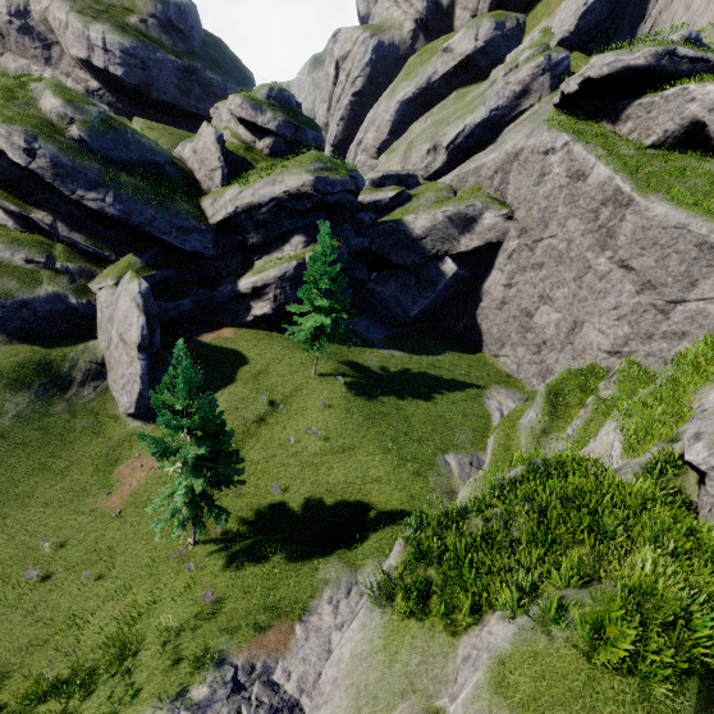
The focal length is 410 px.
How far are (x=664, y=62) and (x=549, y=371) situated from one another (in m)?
21.5

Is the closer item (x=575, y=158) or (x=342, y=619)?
(x=342, y=619)

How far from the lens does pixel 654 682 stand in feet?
21.9

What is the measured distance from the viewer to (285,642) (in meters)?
14.5

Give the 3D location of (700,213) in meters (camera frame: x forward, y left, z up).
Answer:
(20.99, -18.30, 7.66)

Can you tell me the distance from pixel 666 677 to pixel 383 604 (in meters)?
5.81

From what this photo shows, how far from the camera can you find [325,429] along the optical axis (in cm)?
2554

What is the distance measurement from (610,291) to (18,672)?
1334 inches

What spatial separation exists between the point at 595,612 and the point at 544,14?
7100cm

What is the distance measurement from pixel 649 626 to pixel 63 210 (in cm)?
3867

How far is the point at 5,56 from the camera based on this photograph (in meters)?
46.9

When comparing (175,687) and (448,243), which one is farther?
(448,243)

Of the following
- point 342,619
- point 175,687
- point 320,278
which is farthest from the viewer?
point 320,278

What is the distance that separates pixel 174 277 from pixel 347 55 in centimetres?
4797

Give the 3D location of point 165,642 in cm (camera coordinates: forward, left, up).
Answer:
(1496, 679, -1020)

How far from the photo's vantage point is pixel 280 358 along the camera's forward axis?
31.0 metres

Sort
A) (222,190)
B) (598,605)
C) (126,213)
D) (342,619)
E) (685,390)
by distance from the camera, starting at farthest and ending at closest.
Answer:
1. (222,190)
2. (126,213)
3. (685,390)
4. (342,619)
5. (598,605)

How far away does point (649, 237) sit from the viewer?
74.3 ft

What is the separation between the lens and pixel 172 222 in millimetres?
30345

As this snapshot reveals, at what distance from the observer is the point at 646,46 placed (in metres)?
26.2

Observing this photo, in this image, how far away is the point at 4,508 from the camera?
2224 centimetres

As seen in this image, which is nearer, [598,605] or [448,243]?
[598,605]

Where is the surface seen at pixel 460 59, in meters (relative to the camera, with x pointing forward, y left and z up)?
(53.14, -13.63, 39.12)
